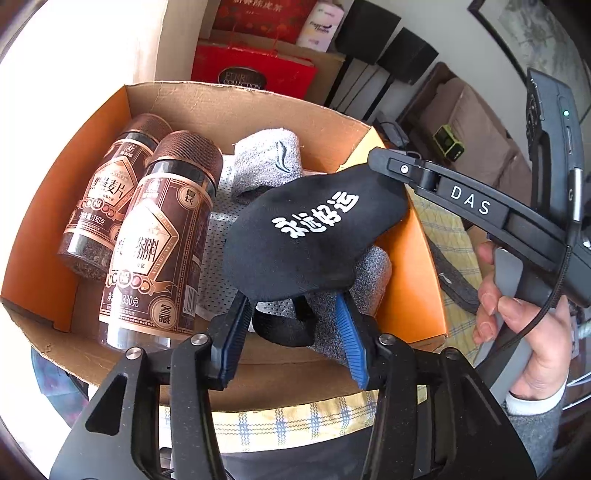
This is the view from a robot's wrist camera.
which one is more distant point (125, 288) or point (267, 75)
point (267, 75)
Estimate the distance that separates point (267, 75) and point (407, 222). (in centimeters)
about 47.6 cm
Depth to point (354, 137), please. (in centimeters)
about 25.2 cm
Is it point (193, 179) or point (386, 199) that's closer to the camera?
point (193, 179)
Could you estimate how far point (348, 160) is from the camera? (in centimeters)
about 28.0 cm
